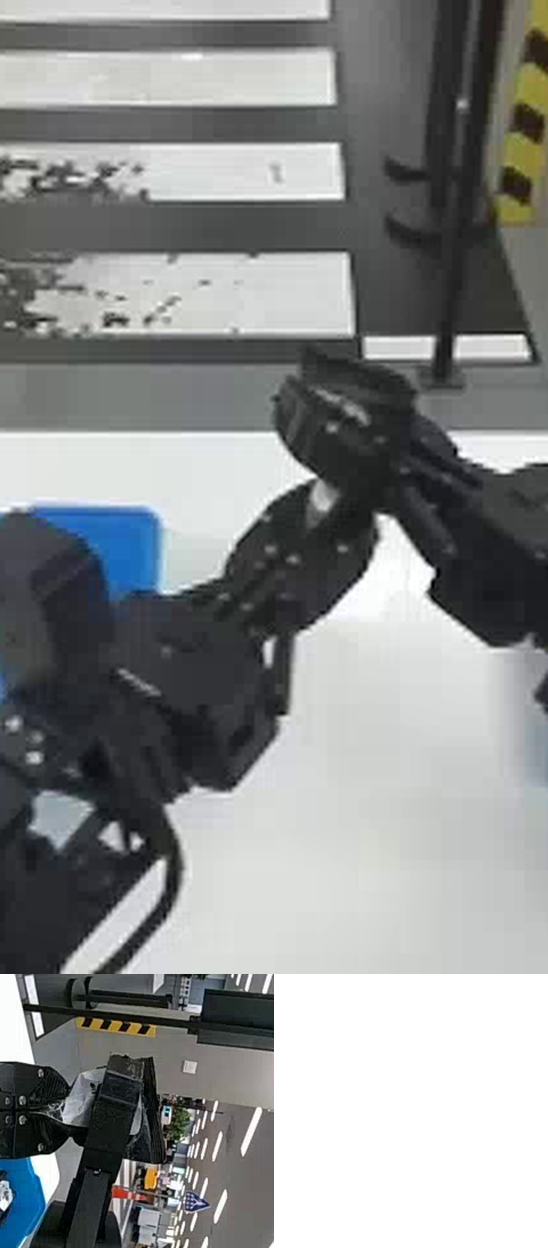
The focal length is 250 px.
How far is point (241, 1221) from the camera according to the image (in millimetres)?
4314

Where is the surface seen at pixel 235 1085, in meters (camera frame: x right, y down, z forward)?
(0.986, -0.257, 2.416)

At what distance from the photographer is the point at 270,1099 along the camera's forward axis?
2412mm

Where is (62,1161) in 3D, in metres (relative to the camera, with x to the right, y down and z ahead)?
(-0.851, 0.582, 2.866)

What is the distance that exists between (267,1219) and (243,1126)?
2014 mm

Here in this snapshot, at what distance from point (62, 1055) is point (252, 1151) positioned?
12.192 ft

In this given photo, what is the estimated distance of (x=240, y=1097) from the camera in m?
2.475

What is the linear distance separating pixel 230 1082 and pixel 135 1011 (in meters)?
1.281

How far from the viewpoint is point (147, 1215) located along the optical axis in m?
6.668

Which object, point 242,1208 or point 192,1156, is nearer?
point 242,1208

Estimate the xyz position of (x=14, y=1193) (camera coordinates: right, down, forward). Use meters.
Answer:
(-0.291, 0.197, 0.599)

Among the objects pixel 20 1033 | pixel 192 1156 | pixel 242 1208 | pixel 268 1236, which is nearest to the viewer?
pixel 20 1033

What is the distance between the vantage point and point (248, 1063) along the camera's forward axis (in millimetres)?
2273

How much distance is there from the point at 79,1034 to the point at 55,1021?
42.7cm

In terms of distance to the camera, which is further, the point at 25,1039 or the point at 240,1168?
the point at 240,1168

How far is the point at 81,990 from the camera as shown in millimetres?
2403

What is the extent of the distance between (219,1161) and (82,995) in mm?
5151

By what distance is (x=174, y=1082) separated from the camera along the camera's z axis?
2546mm

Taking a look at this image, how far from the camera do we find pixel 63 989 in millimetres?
2108

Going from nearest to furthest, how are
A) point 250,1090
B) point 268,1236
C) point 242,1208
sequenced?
point 250,1090 → point 268,1236 → point 242,1208

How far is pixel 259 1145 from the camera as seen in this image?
13.576 ft

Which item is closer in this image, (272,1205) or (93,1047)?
(93,1047)

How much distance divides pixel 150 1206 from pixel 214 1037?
6.225 m
